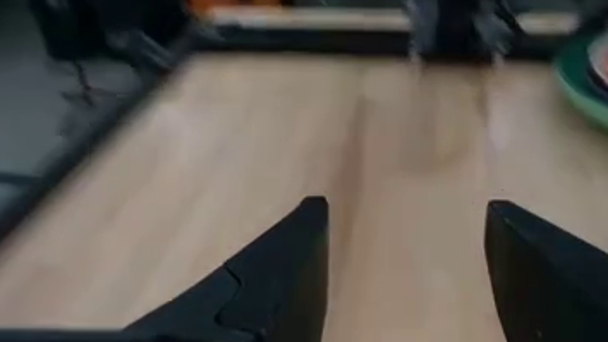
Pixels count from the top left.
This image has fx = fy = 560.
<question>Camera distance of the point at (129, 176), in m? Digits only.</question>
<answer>0.546</answer>
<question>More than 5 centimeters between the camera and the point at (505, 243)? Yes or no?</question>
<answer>yes</answer>
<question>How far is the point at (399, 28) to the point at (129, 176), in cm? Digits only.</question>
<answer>45.4</answer>
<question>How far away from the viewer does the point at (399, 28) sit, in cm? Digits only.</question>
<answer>80.6</answer>
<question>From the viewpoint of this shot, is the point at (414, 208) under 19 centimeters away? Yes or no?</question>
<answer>no</answer>
